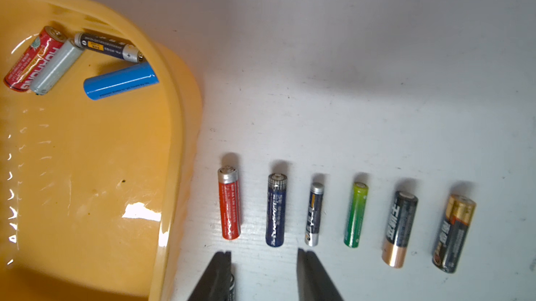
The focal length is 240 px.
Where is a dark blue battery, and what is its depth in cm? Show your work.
Pixel: (276, 178)
Endpoints: (274, 246), (277, 173)
Size in pixels = sqrt((277 - 274)^2 + (246 - 173)^2) = 73 px
Actual size ≈ 4.9 cm
Depth = focal length * actual size / size in pixels = 240 * 4.9 / 73 = 16.1 cm
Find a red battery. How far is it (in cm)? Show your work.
Pixel: (49, 40)
Endpoints: (12, 89), (57, 30)
Size in pixels = sqrt((57 - 12)^2 + (89 - 30)^2) = 74 px
Actual size ≈ 4.9 cm
Depth = focal length * actual size / size in pixels = 240 * 4.9 / 74 = 15.9 cm
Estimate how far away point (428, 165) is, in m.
0.165
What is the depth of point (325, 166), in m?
0.170
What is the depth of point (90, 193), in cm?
18.3
